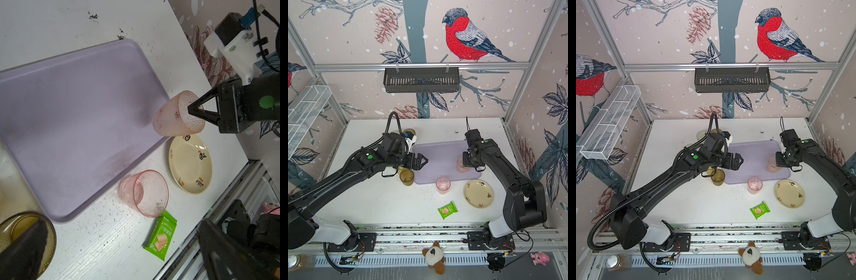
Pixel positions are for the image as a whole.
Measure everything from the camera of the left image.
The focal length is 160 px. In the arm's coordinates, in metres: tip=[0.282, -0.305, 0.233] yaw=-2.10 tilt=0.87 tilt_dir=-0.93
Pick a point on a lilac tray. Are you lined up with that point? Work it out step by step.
Lilac tray: pixel (69, 116)
Where the gripper would land if lowered vertically: (68, 203)
Error right in the image ≈ -0.016 m
Error up in the image ≈ 0.154 m
Image right, in the arm's axes = (cos(yaw), sin(yaw)) = (cos(-2.10), sin(-2.10)) = (-0.505, -0.863)
Image up, in the arm's axes = (-sin(yaw), cos(yaw)) = (0.863, -0.505)
Move = error right · image right + error up · image up = -0.016 · (-0.505, -0.863) + 0.154 · (0.863, -0.505) = (0.141, -0.064) m
New position = tip + move = (0.282, -0.305) + (0.141, -0.064) = (0.423, -0.369) m
Distance to move = √(0.141² + (-0.064)²) = 0.155 m
Lined up (within 0.02 m)? 0.155 ≥ 0.02, so no
